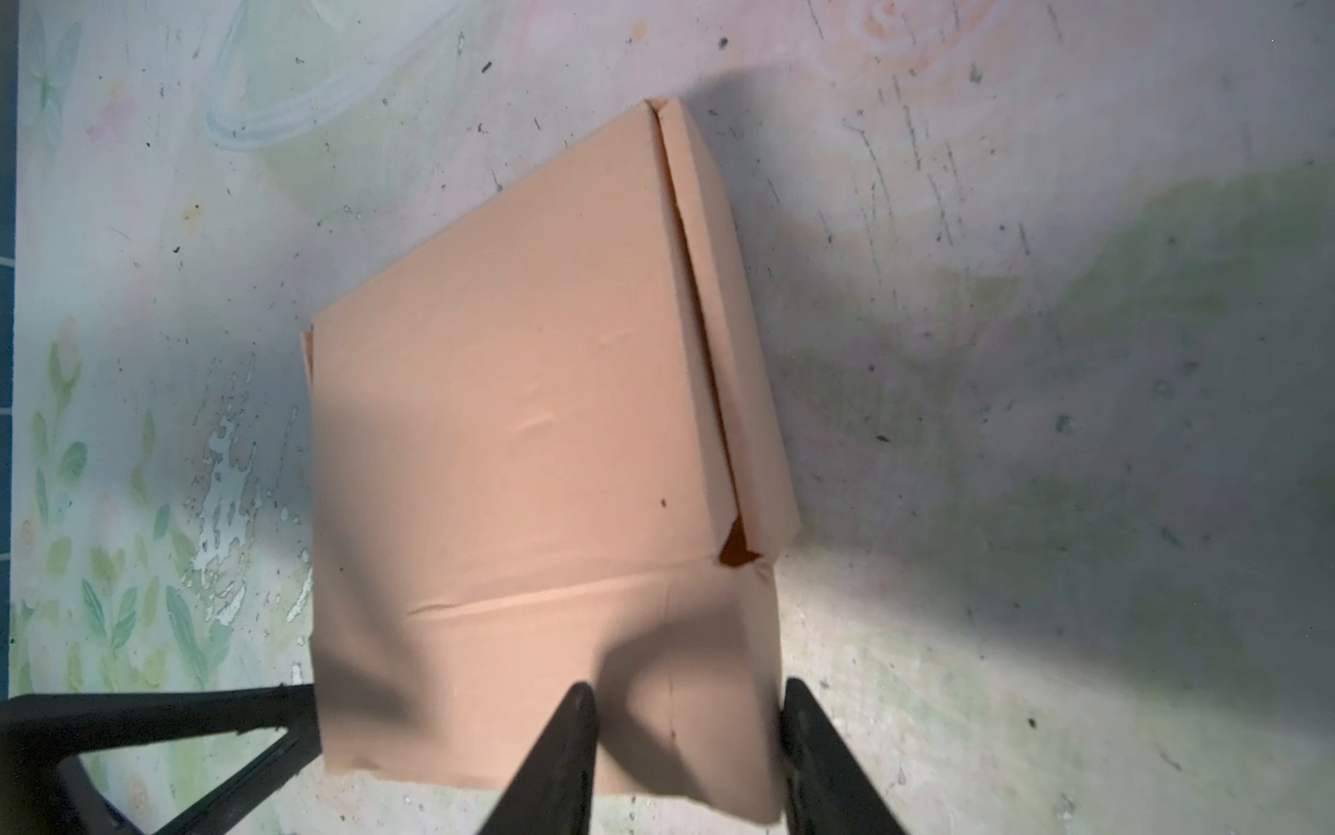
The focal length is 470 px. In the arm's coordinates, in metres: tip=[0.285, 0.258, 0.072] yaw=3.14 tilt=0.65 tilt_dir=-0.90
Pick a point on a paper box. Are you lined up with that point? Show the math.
Paper box: at (558, 509)
Where the gripper would land, going straight down: (674, 707)
Gap right in the image ~ -0.029 m
Gap up in the image ~ 0.036 m
Image right, in the arm's axes = (cos(yaw), sin(yaw)) = (cos(3.14), sin(3.14)) = (-1.000, 0.002)
Image up, in the arm's axes = (-sin(yaw), cos(yaw)) = (-0.002, -1.000)
Move = gap right * image right + gap up * image up = -0.029 * (-1.000, 0.002) + 0.036 * (-0.002, -1.000) = (0.029, -0.036) m
New position = tip + move = (0.285, 0.258) + (0.029, -0.036) = (0.314, 0.222) m
Length of the move = sqrt(0.029**2 + (-0.036)**2) = 0.046 m
Lined up (within 0.02 m)? 0.046 >= 0.02, so no
